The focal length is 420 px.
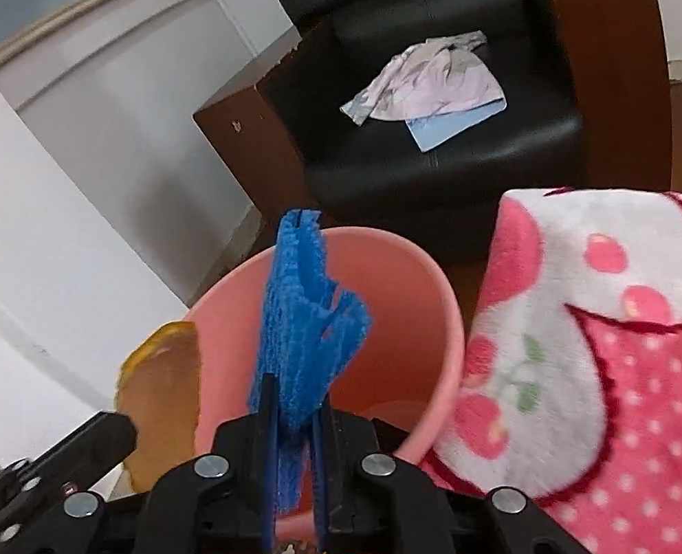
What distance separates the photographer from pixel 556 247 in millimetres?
250

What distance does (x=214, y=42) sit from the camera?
129.6 centimetres

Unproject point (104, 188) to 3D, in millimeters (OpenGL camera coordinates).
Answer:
(-626, 239, -991)

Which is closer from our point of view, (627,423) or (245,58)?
(627,423)

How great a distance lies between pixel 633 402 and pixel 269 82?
79.2cm

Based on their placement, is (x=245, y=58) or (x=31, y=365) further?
(x=245, y=58)

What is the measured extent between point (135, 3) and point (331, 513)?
4.637ft

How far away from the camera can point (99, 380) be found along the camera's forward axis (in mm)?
785

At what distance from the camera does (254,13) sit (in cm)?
130.9

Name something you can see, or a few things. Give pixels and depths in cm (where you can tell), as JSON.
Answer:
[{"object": "peel", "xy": [162, 399]}, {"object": "blue foam net", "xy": [299, 330]}, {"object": "pink dotted blanket", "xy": [633, 440], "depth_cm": 15.7}]

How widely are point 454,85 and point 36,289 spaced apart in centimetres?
88.9

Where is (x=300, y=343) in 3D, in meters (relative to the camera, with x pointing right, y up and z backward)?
(-0.008, -0.014, -0.086)

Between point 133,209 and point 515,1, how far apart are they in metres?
1.160

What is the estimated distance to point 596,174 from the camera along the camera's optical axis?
2.125ft

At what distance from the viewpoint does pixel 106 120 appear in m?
0.976

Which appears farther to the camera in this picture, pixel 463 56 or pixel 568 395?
pixel 463 56

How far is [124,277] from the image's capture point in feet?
2.679

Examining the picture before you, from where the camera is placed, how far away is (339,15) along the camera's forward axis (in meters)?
1.024
